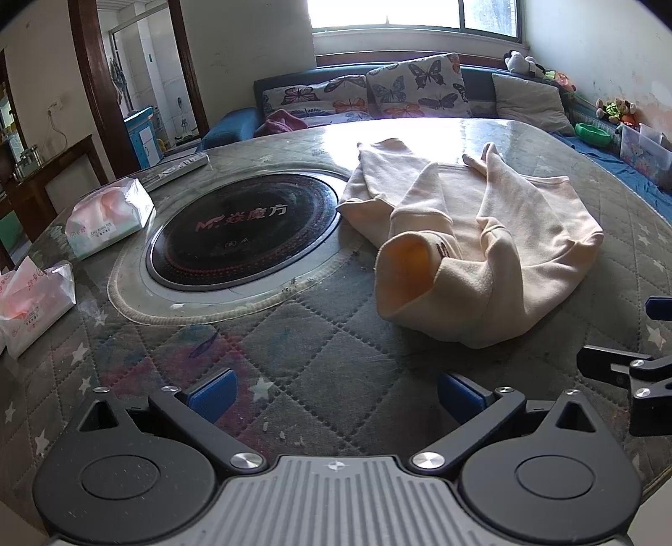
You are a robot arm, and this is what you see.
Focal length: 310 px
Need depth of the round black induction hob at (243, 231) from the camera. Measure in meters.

Approximately 0.312 m.

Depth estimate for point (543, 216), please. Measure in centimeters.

Approximately 24.7 cm.

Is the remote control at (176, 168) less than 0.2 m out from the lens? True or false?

False.

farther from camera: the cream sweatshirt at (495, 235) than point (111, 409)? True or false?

True.

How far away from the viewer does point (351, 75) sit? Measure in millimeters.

Approximately 1492 mm.

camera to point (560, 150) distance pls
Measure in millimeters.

Approximately 434 mm.

